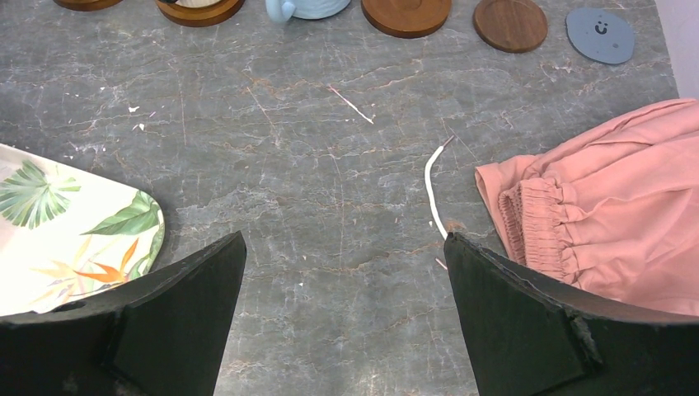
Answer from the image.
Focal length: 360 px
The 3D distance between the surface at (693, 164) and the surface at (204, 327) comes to 395 millimeters.
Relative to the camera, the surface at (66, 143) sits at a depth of 359 millimeters.
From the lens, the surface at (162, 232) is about 311 millimeters away.
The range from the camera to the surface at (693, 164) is 301 millimeters.
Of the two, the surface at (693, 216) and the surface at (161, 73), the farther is the surface at (161, 73).
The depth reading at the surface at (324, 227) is 336 millimeters.
